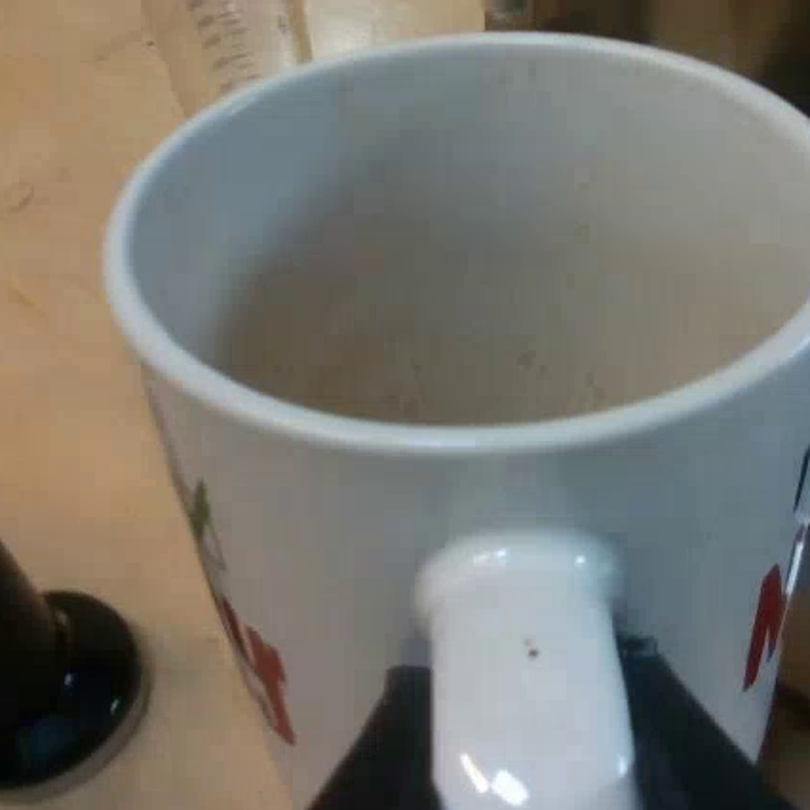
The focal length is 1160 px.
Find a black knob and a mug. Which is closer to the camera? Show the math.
Black knob: pixel (35, 683), depth ≈ 26.4 cm
Mug: pixel (487, 312), depth ≈ 17.9 cm
Compare the depths: 17.9 < 26.4
Closer: mug
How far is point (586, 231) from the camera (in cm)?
16.8
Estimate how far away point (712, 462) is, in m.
0.110
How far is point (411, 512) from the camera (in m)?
0.106
